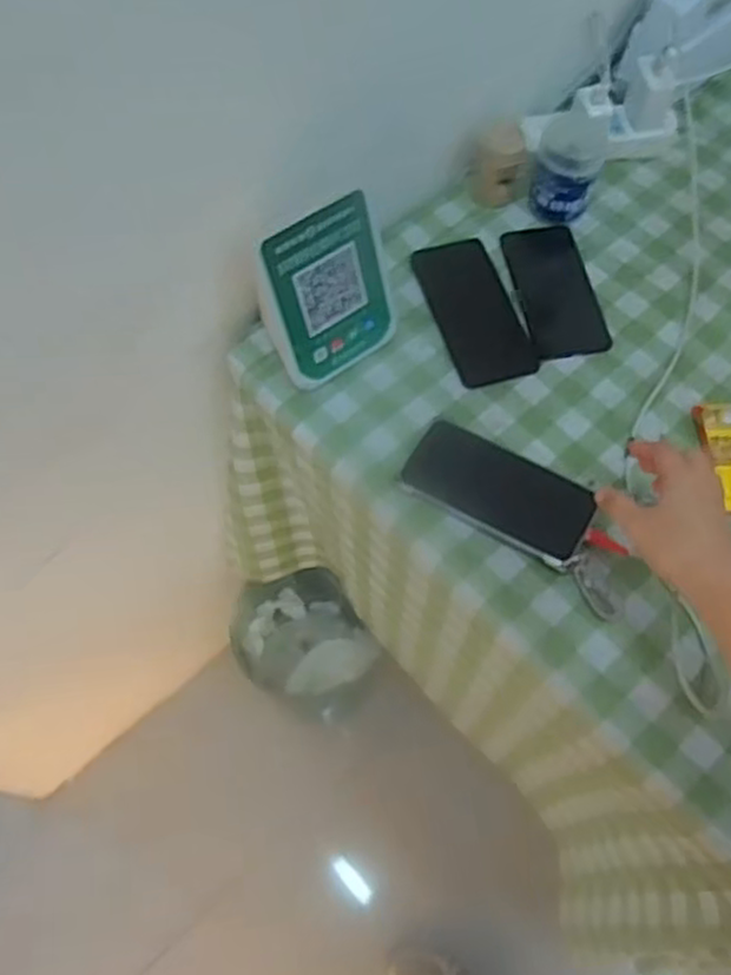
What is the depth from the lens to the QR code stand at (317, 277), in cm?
70.9
